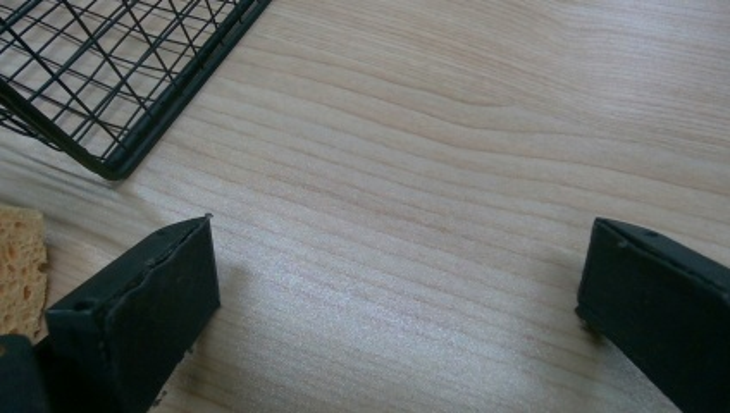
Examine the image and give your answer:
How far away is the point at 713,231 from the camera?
103 mm

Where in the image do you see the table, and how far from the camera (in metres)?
(481,129), 0.119 metres

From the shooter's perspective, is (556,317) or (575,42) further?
(575,42)

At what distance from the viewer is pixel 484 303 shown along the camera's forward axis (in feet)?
0.310

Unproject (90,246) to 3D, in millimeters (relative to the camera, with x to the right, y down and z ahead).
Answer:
(-76, 11, 102)

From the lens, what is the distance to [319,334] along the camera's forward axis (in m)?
0.092

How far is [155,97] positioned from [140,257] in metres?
0.083

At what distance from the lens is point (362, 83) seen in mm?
128

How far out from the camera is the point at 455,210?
0.349 feet

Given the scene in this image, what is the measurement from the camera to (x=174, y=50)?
13.5 cm

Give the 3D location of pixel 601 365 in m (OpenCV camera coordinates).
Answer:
(0.056, 0.038, 0.088)

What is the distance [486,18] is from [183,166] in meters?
0.122

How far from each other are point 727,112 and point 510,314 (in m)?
0.104

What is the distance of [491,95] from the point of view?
0.125 meters

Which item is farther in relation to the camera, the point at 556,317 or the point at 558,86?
the point at 558,86

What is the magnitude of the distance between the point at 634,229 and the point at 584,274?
0.045 ft

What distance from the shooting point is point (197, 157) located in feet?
0.379

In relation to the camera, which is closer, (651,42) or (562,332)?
(562,332)
